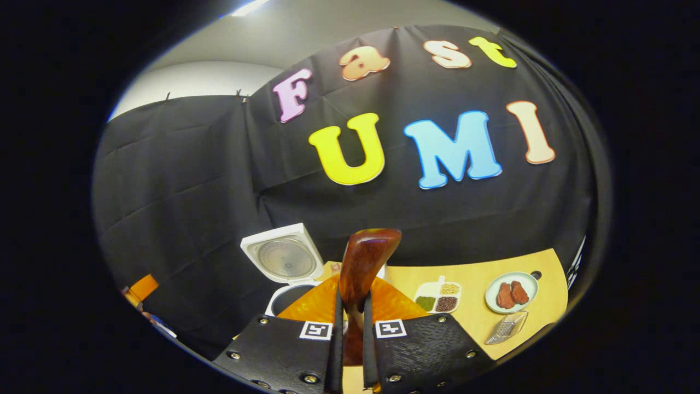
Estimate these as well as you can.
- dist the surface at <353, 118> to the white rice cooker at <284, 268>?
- About 27.4 inches apart.
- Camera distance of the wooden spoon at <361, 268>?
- Estimated at 3.5 inches.
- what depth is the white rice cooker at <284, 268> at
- Depth: 20.0 inches.
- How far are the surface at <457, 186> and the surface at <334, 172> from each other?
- Close to 20.7 inches.
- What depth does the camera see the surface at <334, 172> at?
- About 30.1 inches from the camera.
